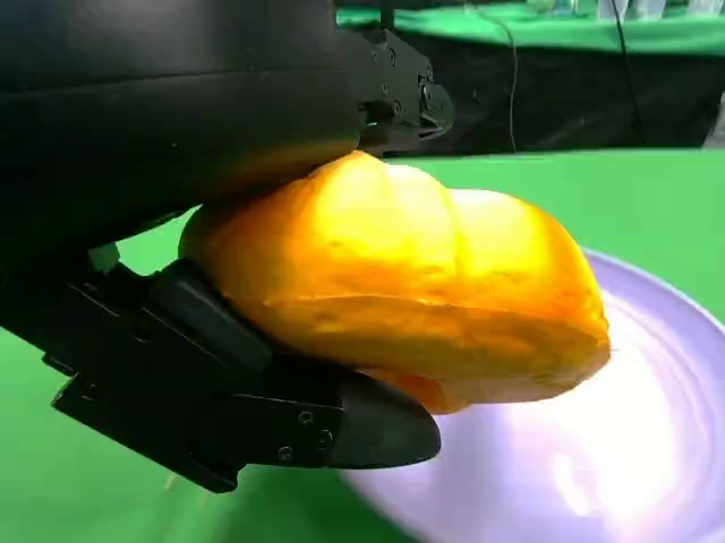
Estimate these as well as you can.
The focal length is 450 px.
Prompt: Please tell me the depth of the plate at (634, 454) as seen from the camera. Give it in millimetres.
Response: Depth: 176 mm.

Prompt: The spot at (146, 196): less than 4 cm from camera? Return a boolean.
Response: false

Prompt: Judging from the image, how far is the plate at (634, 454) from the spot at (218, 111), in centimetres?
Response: About 20 cm apart.

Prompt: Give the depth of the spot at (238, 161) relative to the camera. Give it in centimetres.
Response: It's roughly 7 cm from the lens.

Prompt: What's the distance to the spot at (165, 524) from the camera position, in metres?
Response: Estimated at 0.17 m.

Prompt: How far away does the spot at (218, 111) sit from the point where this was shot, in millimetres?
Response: It's 63 mm away.

